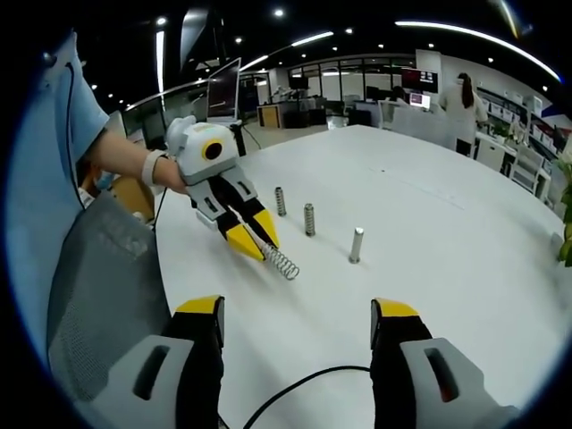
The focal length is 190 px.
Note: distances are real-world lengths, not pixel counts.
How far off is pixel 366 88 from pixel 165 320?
227.18 inches

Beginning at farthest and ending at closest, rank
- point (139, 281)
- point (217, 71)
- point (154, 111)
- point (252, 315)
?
point (154, 111), point (217, 71), point (139, 281), point (252, 315)

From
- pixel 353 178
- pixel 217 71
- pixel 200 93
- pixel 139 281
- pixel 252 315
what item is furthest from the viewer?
pixel 200 93

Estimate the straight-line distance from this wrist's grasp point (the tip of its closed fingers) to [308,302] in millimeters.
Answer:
103

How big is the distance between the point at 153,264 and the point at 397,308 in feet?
1.32

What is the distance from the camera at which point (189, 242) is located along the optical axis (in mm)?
331

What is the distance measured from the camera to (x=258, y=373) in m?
0.15

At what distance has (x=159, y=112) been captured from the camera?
396.5 cm

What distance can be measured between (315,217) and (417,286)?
0.21 meters

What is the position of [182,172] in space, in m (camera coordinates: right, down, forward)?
(-0.137, -0.056, 0.201)

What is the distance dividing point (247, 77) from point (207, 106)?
5.67m

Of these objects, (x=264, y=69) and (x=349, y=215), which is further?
(x=264, y=69)

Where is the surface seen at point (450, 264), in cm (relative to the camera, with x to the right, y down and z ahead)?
(25.2, 7.3, 22.0)

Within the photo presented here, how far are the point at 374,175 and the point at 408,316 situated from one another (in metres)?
0.46

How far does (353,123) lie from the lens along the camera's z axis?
4022 millimetres

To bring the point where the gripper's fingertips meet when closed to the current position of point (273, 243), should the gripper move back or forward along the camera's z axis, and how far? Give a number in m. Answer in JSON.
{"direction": "forward", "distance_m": 0.082}

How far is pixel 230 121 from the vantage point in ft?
1.93

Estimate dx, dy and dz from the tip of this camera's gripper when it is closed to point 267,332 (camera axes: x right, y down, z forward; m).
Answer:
(-0.034, 0.070, 0.065)

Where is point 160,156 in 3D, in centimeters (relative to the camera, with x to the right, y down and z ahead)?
(-20.8, -9.6, 23.1)

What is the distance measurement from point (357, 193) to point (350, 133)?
613 millimetres

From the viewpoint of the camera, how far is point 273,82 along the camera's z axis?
4942 mm

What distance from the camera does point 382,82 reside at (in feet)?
12.98

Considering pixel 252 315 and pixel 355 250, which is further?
pixel 355 250

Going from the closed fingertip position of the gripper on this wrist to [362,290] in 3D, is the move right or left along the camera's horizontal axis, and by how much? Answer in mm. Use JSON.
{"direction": "right", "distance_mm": 85}

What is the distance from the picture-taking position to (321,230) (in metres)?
0.32

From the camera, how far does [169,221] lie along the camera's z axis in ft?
1.31

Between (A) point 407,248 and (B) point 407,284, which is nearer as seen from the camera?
(B) point 407,284
